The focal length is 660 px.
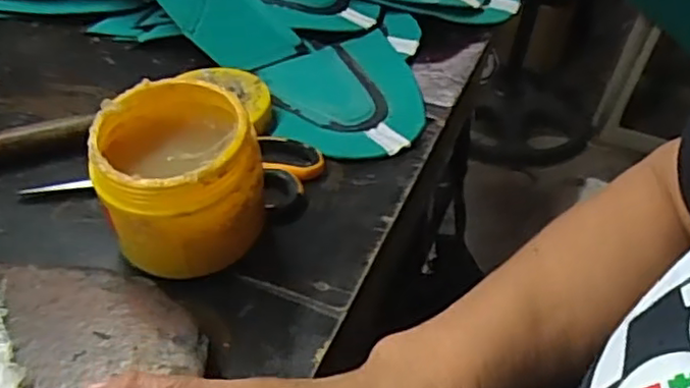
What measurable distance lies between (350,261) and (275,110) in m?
0.171

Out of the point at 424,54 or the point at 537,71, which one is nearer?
the point at 424,54

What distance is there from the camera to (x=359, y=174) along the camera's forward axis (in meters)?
0.486

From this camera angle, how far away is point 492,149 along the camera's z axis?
5.460ft

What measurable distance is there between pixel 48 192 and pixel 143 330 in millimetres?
154

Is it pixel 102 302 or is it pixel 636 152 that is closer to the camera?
pixel 102 302

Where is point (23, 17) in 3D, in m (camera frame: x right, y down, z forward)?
(-0.312, -0.171, 0.638)

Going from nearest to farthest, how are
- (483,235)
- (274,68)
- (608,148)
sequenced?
(274,68), (483,235), (608,148)

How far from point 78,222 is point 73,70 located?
20.3cm

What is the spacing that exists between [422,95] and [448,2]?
0.160m

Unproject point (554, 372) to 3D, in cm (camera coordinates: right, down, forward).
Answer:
(9.4, 8.0, 29.7)

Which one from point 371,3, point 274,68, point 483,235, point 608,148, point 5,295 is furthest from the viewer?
point 608,148

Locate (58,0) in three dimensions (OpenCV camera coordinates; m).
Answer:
(-0.275, -0.186, 0.632)

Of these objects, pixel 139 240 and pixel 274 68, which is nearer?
pixel 139 240

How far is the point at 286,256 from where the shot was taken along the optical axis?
16.55 inches

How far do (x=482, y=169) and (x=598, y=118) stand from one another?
0.396m

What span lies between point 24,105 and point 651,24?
1464 mm

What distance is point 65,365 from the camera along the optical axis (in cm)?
32.9

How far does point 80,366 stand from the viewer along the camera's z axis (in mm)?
329

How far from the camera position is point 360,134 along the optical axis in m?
0.518

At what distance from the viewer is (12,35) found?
0.621 meters

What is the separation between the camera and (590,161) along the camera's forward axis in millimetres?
1689

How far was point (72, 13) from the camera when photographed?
2.068 ft
